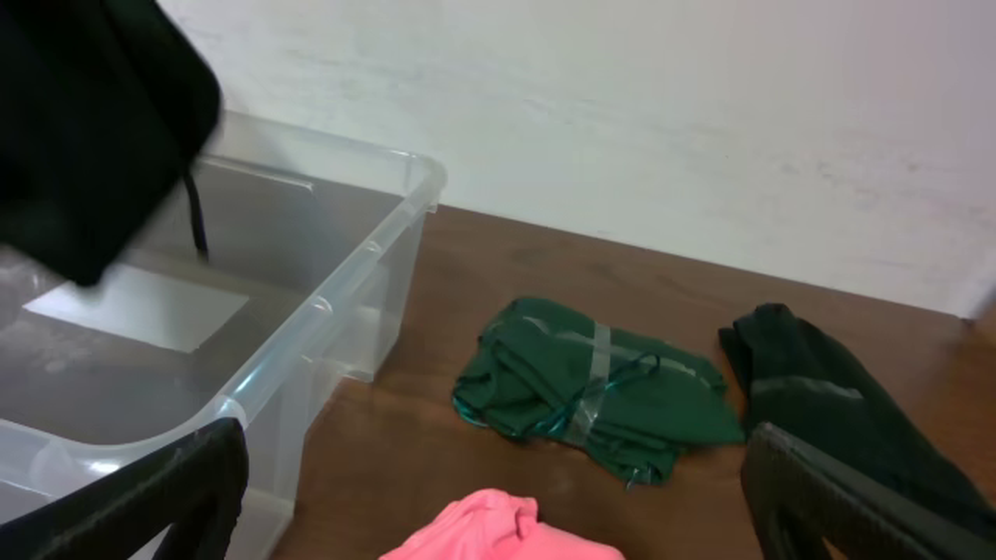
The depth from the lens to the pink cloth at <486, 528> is 9.1 inches.
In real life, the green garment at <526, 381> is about 6.4 inches long.
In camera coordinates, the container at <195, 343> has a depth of 13.1 inches.
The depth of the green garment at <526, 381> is 12.4 inches.
